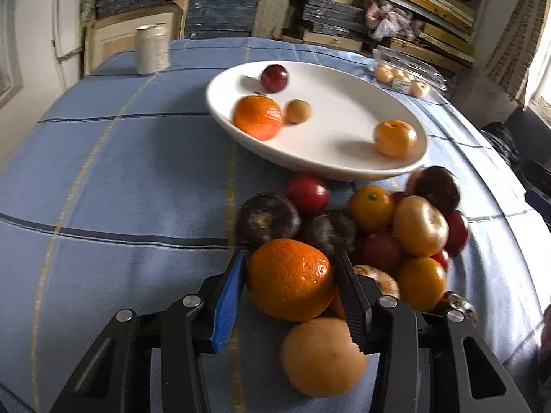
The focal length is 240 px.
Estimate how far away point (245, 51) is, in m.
0.447
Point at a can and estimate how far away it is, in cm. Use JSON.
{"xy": [151, 48], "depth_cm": 28.1}
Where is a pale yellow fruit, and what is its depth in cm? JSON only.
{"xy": [322, 355], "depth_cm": 9.0}
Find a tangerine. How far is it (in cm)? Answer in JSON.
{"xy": [258, 117], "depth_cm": 18.5}
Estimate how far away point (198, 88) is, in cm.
29.2
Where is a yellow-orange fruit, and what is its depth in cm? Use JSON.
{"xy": [395, 138], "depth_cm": 21.0}
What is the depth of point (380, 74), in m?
0.443
